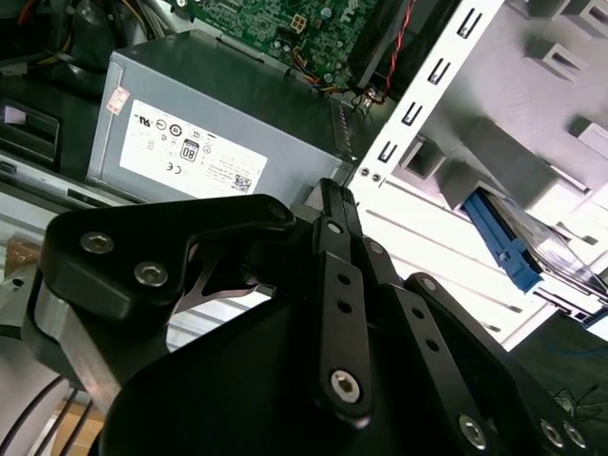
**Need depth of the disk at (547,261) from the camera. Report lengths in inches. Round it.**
11

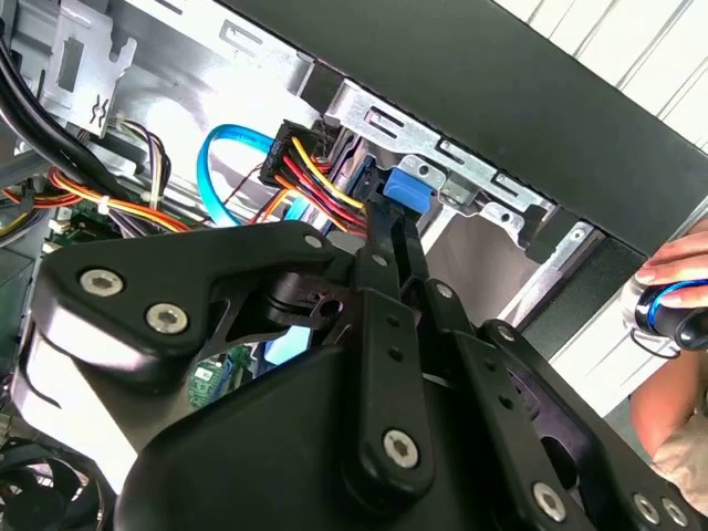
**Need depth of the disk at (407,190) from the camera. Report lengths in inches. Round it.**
6

